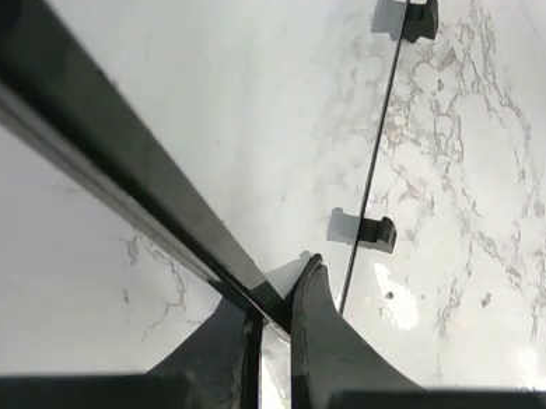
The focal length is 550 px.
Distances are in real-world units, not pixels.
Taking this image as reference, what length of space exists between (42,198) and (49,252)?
0.078 feet

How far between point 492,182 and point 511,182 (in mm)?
22

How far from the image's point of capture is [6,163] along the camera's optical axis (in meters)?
0.23

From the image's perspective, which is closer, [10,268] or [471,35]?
[10,268]

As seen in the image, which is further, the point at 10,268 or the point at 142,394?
the point at 10,268

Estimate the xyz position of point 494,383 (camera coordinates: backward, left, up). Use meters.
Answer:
(-0.365, -0.150, -0.121)

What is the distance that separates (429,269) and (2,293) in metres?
0.24

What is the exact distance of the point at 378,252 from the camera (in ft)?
1.08

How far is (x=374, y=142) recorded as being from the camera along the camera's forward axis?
339 millimetres

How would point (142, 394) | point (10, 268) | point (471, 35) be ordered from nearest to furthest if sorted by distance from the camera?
point (142, 394), point (10, 268), point (471, 35)

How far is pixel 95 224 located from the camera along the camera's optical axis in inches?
9.79

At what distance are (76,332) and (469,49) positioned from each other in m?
0.32

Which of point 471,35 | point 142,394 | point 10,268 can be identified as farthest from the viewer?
point 471,35

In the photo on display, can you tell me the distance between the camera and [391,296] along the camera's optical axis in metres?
0.33

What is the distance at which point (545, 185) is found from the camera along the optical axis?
0.42 m

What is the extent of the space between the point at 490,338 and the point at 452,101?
0.539 feet

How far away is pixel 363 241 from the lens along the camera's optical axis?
31.9 centimetres

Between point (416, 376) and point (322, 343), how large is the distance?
0.866 feet

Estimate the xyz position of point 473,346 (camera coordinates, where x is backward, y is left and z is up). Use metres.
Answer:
(-0.359, -0.133, -0.094)

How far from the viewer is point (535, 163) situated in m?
0.42

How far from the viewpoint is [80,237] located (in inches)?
9.65

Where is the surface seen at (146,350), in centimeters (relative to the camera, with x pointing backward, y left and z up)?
(-25.3, 5.8, -6.7)
